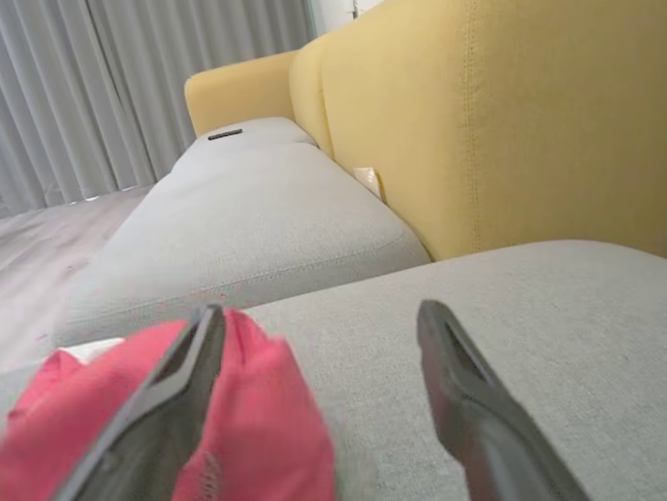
Question: If I drew a straight line from the spot at (611, 114) to the spot at (285, 127), how long would it be? [m]
Answer: 1.675 meters

Question: Measure the straight-line distance from the spot at (610, 302) to the spot at (20, 1). [m]
Answer: 4.025 meters

Question: distance camera the spot at (481, 460)
[m]
Answer: 0.071 meters

Question: What distance is the spot at (481, 311) from the camera at? [m]
Answer: 0.380 meters

Question: Give me the depth of the spot at (610, 302). [m]
Answer: 0.366 meters

Question: Less than 1 meter between the lens and the spot at (285, 127)?
Answer: no

